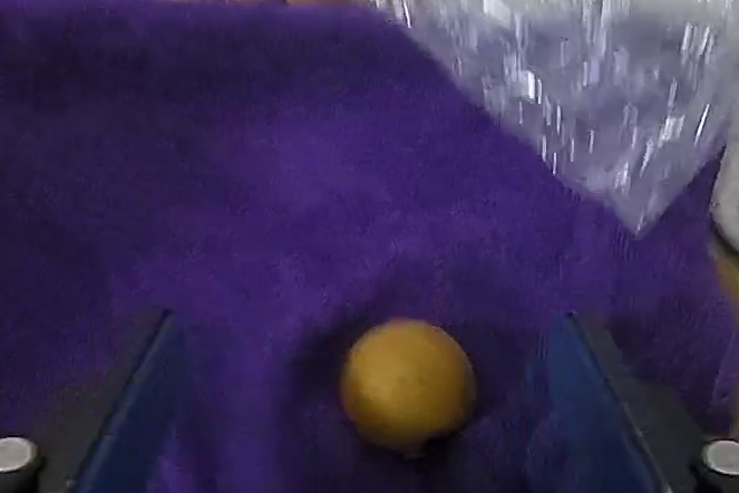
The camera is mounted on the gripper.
What distance separates the small yellow fruit from the camera?
(A) 81 mm (B) 52 mm (C) 200 mm (D) 128 mm
Answer:
(D)
How wide is the small yellow fruit, for grasping purposes?
(A) 27 mm (B) 13 mm
Answer:
(A)
